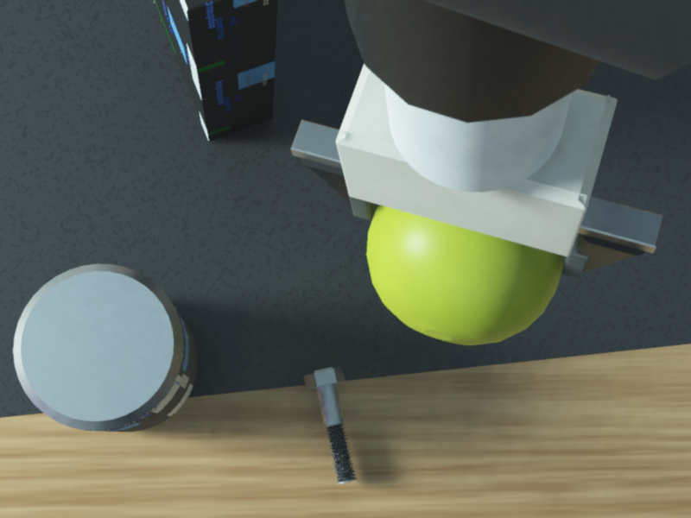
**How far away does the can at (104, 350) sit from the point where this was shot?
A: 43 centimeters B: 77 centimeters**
A

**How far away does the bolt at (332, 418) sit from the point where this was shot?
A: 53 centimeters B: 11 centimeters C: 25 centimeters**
A

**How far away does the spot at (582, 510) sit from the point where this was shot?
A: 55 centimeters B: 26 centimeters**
A

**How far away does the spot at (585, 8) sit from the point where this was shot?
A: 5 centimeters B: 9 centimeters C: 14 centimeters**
C

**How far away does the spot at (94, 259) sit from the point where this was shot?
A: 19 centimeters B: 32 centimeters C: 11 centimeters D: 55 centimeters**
D

